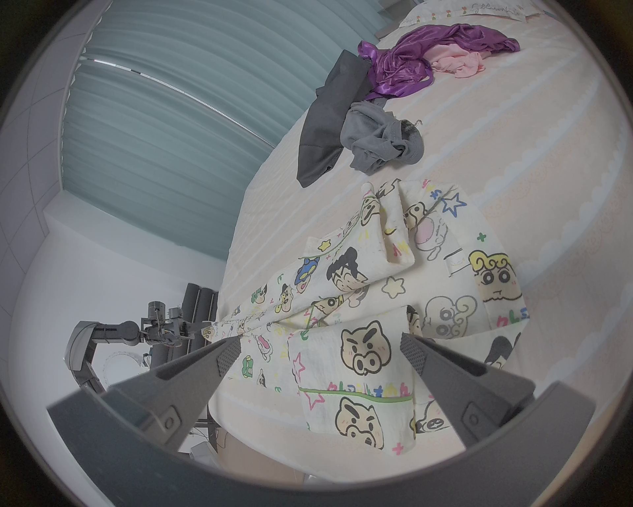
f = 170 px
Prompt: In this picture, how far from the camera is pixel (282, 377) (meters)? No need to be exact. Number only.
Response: 0.21

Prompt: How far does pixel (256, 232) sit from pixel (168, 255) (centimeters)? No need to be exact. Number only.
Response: 197

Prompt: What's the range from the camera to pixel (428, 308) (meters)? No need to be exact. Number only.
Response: 0.12

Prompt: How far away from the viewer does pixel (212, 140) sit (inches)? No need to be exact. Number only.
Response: 45

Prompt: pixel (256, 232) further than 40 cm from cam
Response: yes

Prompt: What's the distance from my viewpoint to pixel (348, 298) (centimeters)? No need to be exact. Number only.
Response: 19

